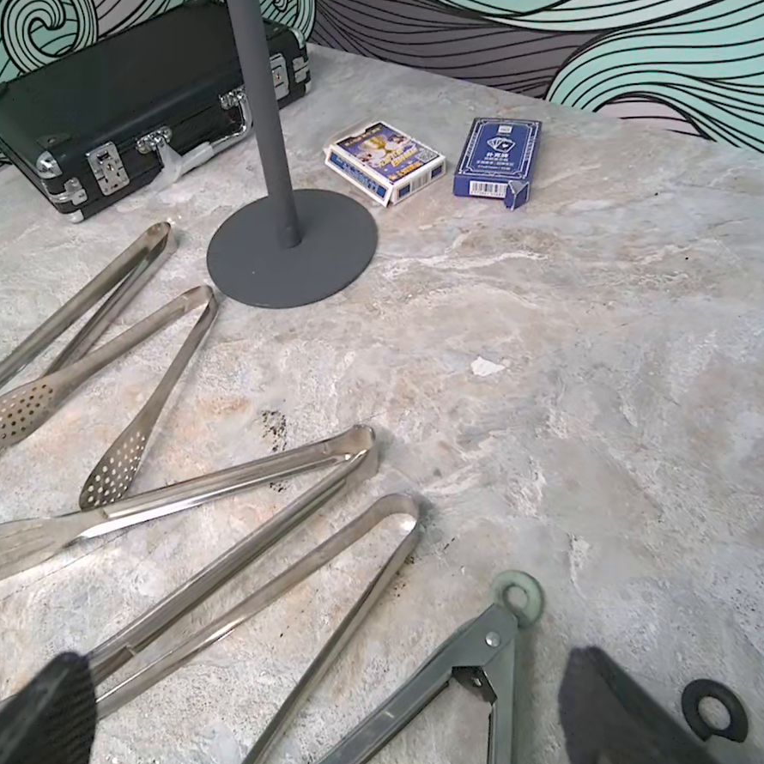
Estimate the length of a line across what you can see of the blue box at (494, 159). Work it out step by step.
Physical size ≈ 6.2 cm
Opposite edges: (461, 153), (533, 166)
Size in the image = √((533 − 461)² + (166 − 153)²) = 73 px
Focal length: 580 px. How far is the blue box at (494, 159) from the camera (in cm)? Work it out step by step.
Depth = focal length × physical size ÷ size in the image = 580 × 6.2 ÷ 73 = 49.3 cm
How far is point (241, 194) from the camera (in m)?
0.56
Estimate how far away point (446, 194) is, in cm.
51.2
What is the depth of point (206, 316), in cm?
44.3
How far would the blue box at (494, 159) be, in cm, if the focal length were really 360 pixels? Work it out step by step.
Depth = focal length × physical size ÷ size in the image = 360 × 6.2 ÷ 73 = 30.6 cm
